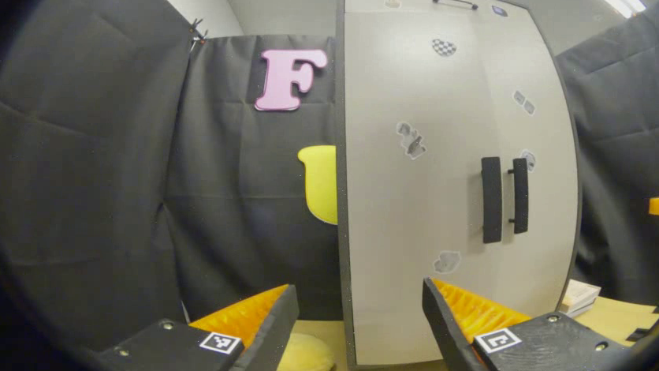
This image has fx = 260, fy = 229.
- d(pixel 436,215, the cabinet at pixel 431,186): 5.4 cm
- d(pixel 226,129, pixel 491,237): 90.6 cm
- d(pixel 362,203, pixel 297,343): 59.4 cm
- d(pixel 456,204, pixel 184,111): 99.3 cm
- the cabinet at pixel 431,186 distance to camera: 37.9 cm
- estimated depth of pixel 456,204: 37.5 cm
